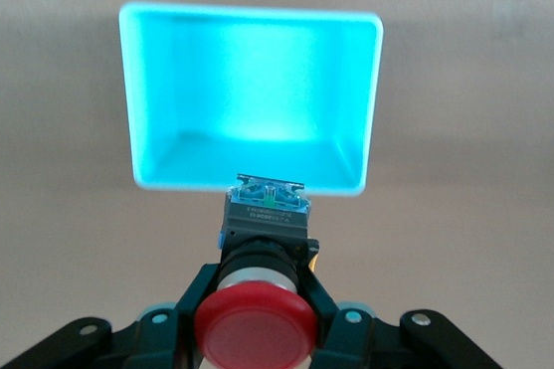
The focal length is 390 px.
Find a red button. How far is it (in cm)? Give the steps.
Location: (256, 328)
Opposite edges: (195, 327), (316, 327)
Size in pixels = 316 − 195 = 121 px
Physical size ≈ 3.6 cm
Depth = focal length × physical size / size in pixels = 390 × 3.6 / 121 = 11.6 cm
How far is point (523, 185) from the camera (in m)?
0.32
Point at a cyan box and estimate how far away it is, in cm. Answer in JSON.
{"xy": [254, 91], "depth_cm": 28.9}
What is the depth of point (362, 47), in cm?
23.5
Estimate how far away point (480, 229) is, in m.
0.33
